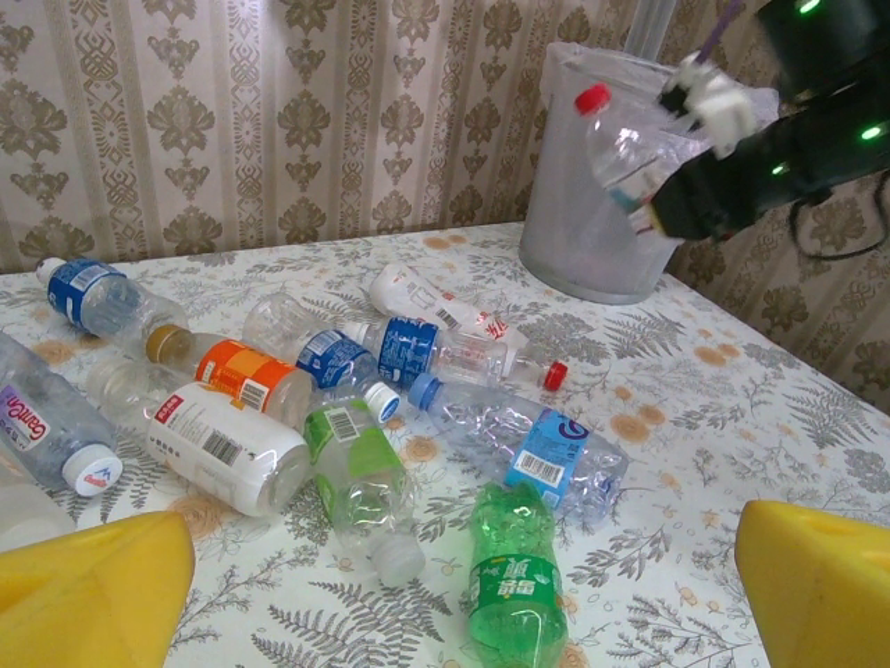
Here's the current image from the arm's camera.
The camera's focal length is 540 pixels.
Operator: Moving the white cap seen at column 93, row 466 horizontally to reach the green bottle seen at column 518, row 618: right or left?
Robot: Right.
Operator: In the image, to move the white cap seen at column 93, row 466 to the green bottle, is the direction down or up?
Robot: Down.
